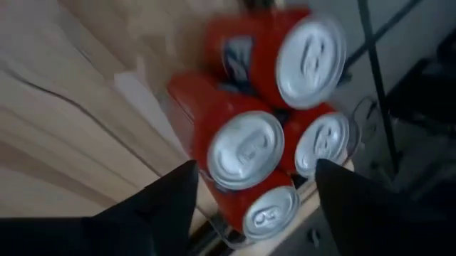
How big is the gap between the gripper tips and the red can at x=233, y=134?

Around 3.0 centimetres.

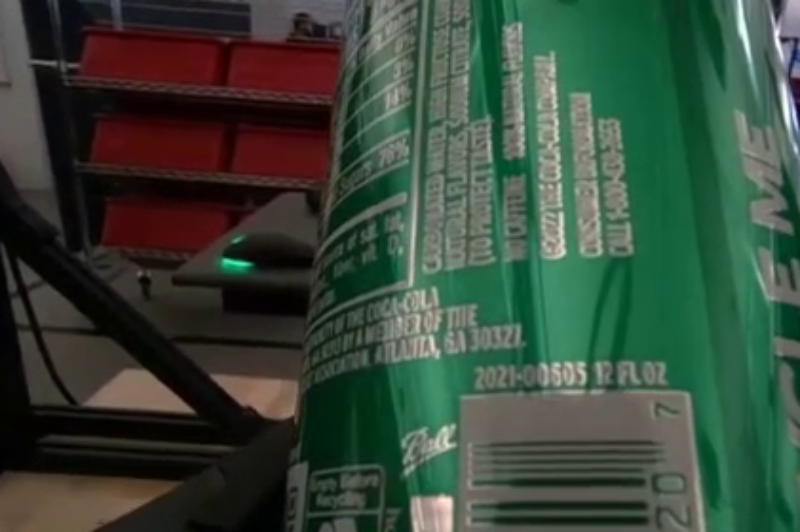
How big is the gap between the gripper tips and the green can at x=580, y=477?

Around 5.2 centimetres.

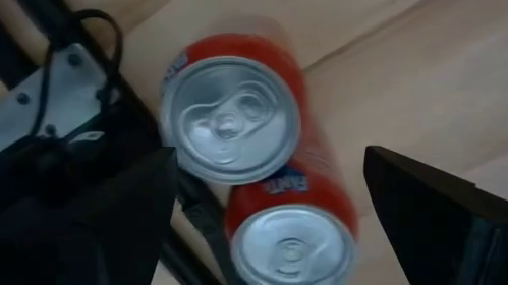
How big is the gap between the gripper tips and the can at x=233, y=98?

Around 3.1 centimetres.

